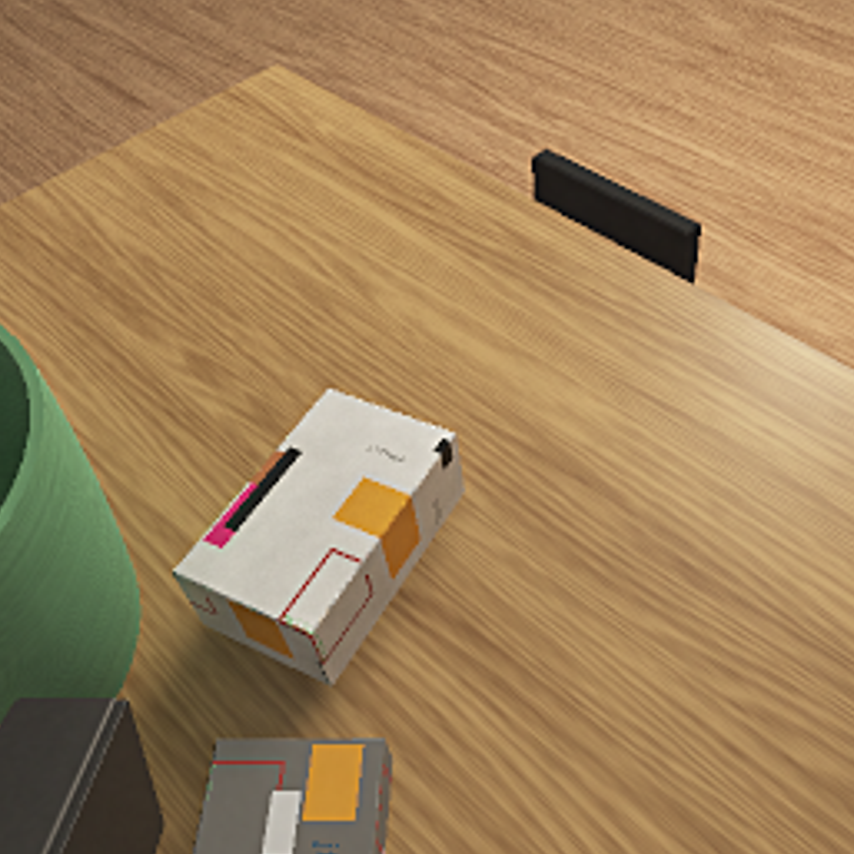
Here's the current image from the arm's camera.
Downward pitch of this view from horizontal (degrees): 47°
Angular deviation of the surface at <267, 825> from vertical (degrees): 90°
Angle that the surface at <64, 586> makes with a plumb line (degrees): 3°
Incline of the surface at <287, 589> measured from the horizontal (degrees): 0°
